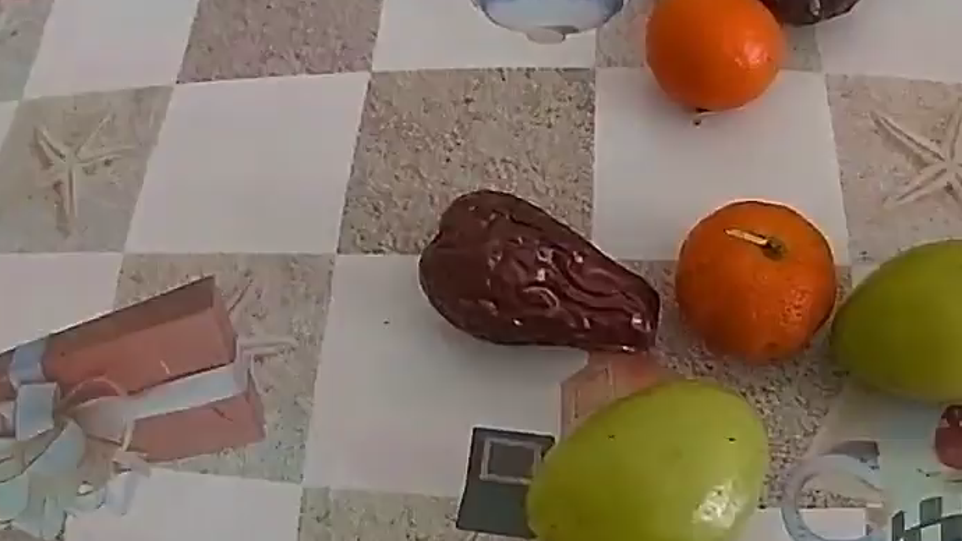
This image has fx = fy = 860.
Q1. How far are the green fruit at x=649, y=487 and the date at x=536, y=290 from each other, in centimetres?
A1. Around 5.1 centimetres.

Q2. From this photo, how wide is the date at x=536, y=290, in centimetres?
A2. Probably around 2.9 centimetres.

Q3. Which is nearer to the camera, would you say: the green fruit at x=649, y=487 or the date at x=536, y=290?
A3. the green fruit

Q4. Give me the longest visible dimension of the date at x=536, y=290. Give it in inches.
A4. I'd say 2.1 inches.

